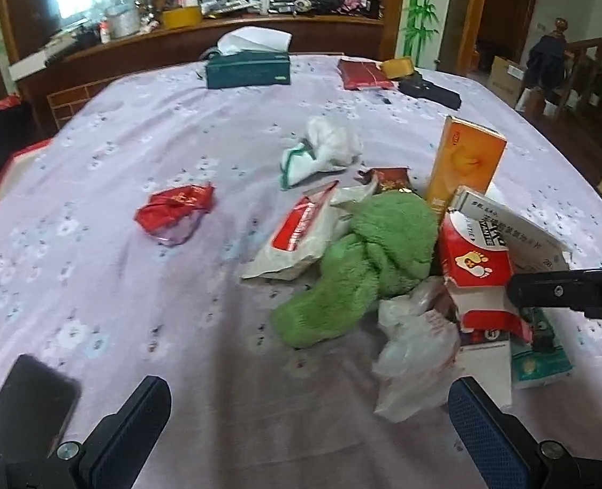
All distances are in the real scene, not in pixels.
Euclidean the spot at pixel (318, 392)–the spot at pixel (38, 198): 0.41 m
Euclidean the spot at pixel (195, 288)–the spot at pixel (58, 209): 0.23 m
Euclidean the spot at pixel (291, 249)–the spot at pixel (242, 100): 0.36 m
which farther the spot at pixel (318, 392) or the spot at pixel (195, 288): The spot at pixel (195, 288)
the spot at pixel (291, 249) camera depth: 0.23 m
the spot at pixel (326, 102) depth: 0.47 m
